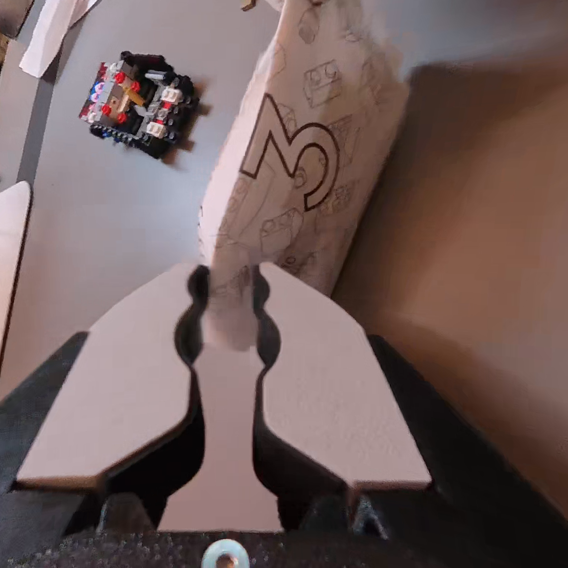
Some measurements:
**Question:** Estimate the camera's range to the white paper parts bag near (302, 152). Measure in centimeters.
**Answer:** 13.4 centimeters

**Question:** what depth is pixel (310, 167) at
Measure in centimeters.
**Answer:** 13.8 centimeters

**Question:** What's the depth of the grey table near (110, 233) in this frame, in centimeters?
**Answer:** 28.1 centimeters

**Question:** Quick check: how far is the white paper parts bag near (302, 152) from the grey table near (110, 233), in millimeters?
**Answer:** 201 millimeters

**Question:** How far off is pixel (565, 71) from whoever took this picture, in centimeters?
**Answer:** 15.1 centimeters

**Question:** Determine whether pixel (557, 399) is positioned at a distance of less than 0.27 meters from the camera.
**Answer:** Yes

